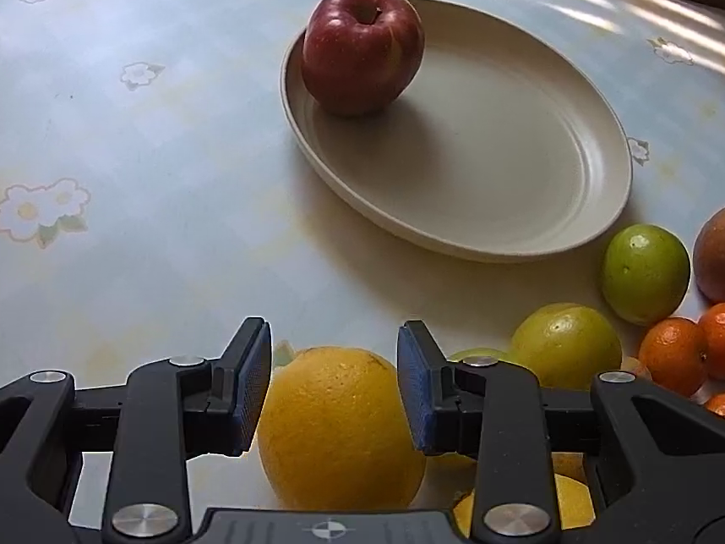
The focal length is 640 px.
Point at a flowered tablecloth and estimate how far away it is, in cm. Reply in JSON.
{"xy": [47, 120], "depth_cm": 30.2}
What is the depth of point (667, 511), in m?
0.06
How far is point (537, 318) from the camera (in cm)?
23.8
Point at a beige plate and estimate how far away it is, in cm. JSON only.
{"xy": [510, 154], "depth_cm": 34.2}
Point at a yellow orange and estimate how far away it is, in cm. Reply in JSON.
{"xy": [339, 429], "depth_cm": 17.6}
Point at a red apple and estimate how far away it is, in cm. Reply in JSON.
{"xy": [362, 50], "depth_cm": 29.8}
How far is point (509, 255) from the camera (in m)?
0.27
